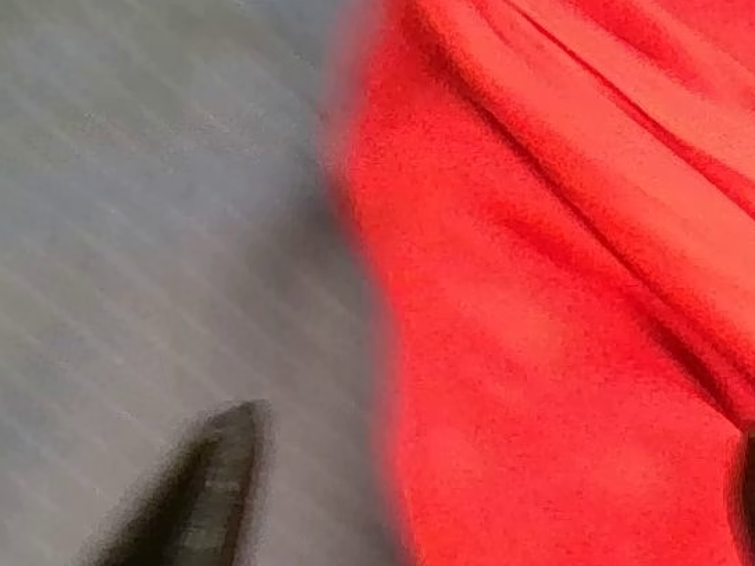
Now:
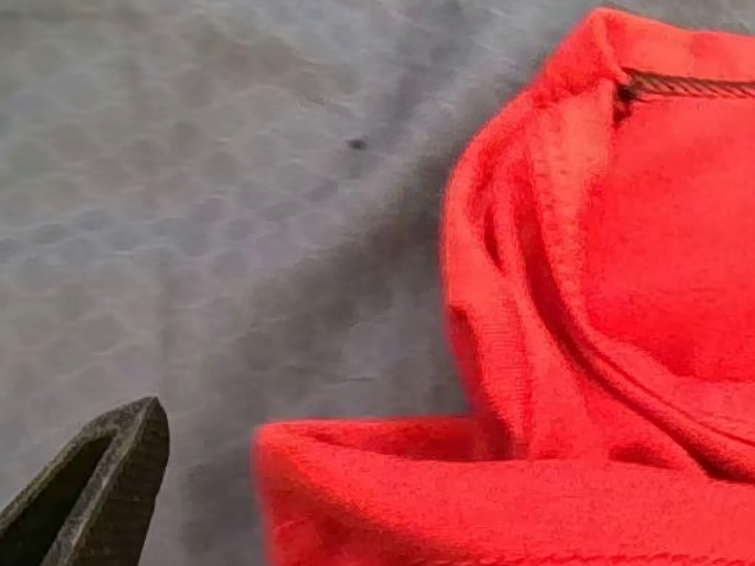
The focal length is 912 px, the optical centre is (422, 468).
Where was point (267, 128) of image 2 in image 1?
[237, 92]
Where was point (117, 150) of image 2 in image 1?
[107, 118]
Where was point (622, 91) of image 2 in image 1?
moved
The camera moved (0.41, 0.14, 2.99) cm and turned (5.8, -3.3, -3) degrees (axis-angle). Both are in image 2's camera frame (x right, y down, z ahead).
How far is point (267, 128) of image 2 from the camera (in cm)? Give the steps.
Same point in image 1: (237, 92)
Lens distortion: small
Corrected for the turn = (237, 92) rotated by (-5.8, 3.3, 3) degrees = (313, 192)
Parallax in y = 192 - 128 = 64 px
Pixels from centre = 192 - 468 = -276 px
Depth = (focal length * move down - pixels from centre * move ahead) / parallax = (912 * 0.14 - (-276) * 2.99) / 64 = (127.68 - (-825.24)) / 64 = 952.92 / 64 = 14.9 cm
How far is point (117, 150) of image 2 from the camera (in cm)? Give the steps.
Same point in image 1: (107, 118)
Lens distortion: small
Corrected for the turn = (107, 118) rotated by (-5.8, 3.3, 3) degrees = (189, 212)
Parallax in x = 189 - 117 = 72 px
Pixels from centre = 189 - 422 = -233 px
Depth = (focal length * move right - pixels from centre * move ahead) / parallax = (912 * 0.41 - (-233) * 2.99) / 72 = (373.92 - (-696.67)) / 72 = 1070.59 / 72 = 14.9 cm
